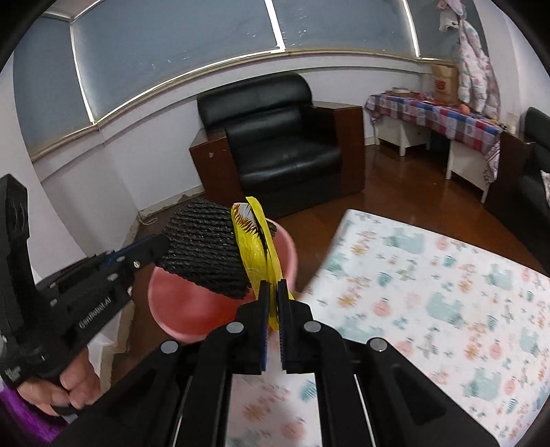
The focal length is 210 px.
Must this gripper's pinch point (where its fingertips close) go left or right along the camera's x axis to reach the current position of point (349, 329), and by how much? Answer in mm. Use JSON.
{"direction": "right", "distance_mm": 83}

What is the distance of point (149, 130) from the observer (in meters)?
1.288

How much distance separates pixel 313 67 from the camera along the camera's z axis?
127.0cm

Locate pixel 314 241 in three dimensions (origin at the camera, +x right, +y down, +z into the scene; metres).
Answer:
(0.195, 0.036, 1.019)

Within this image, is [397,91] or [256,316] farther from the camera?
[397,91]

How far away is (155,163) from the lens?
1462 mm

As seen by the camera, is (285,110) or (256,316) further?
(285,110)

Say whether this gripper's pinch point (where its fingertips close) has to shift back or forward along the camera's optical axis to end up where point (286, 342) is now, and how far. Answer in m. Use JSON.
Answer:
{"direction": "back", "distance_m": 0.057}

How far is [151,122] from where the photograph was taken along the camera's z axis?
1.259 meters

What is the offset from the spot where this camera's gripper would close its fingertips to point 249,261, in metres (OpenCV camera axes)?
(-0.017, -0.018, 0.006)

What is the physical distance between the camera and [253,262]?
0.133m

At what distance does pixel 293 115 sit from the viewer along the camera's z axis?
4.151ft

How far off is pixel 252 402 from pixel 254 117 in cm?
144.9

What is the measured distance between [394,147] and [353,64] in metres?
0.897

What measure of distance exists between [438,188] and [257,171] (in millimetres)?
1230

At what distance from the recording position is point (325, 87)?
4.658ft

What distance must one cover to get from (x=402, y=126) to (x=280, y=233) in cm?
178.4

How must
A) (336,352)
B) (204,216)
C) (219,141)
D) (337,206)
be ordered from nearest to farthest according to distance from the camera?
1. (336,352)
2. (204,216)
3. (219,141)
4. (337,206)

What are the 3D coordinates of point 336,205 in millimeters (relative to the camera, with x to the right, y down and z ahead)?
(368, -168, 1197)

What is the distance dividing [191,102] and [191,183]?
26.97 inches

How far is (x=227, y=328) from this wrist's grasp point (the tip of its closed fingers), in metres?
0.056

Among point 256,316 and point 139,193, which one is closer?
point 256,316

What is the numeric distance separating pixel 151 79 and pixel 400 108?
194.6cm

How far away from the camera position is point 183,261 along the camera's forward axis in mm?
160

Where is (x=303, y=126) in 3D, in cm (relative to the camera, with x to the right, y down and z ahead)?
(19.7, -72.9, 129.4)

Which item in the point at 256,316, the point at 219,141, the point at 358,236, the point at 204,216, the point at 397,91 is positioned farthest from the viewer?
the point at 397,91

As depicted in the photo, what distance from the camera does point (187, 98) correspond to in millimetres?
1236
